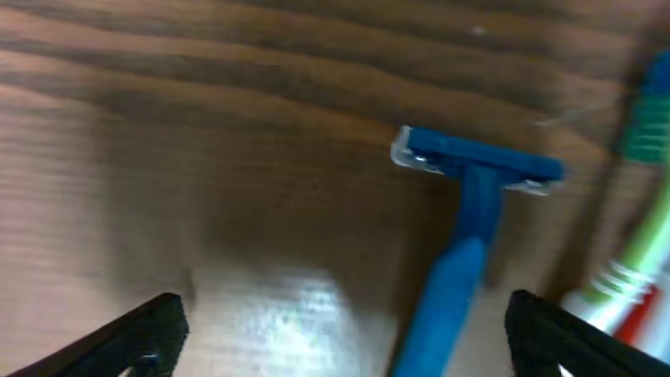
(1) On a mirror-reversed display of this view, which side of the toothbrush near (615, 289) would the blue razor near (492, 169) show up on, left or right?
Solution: Right
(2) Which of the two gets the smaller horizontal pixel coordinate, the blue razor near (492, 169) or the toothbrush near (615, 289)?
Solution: The blue razor
